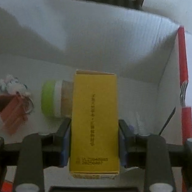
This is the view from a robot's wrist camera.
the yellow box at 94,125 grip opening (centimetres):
2.7
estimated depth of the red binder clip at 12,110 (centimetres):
23.9
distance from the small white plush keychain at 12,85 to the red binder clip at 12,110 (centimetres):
5.7
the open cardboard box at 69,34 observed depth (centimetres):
30.2
